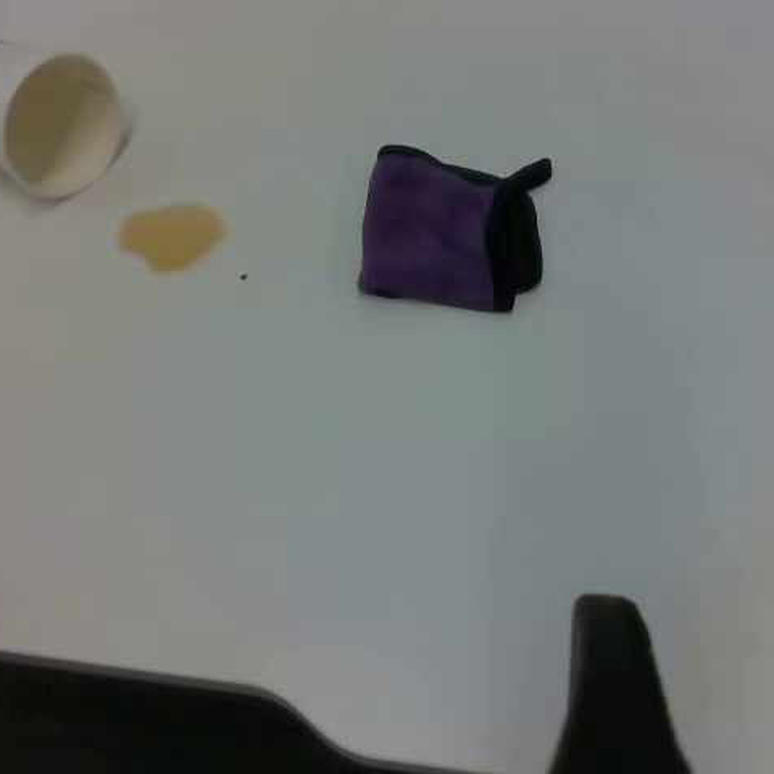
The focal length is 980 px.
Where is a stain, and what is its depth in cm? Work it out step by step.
Pixel: (174, 234)
Opposite edges: (121, 249), (223, 228)
Apparent size = √((223 − 121)² + (249 − 228)²) = 104 px
Physical size ≈ 6.4 cm
Depth = focal length × physical size / apparent size = 980 × 6.4 / 104 = 60.3 cm
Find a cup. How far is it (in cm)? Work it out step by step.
Pixel: (42, 112)
Opposite edges: (10, 175), (30, 48)
Apparent size = √((30 − 10)² + (175 − 48)²) = 129 px
Physical size ≈ 7.6 cm
Depth = focal length × physical size / apparent size = 980 × 7.6 / 129 = 57.7 cm
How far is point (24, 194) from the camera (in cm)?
63.3
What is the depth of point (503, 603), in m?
0.491
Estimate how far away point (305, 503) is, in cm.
51.9
